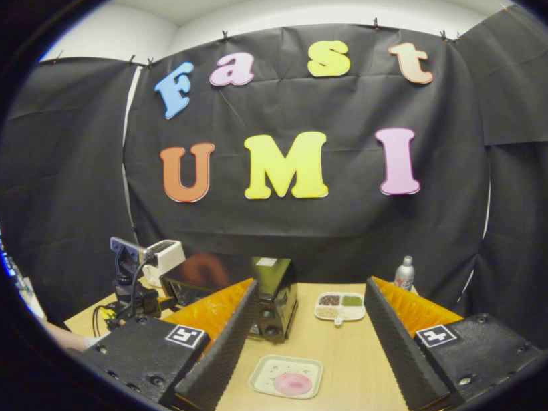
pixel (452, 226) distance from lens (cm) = 66
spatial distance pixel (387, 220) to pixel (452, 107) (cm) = 67
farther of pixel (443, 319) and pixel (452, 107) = pixel (452, 107)
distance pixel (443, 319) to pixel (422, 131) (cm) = 87
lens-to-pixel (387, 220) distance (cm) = 74
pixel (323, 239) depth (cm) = 83
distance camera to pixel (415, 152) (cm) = 68
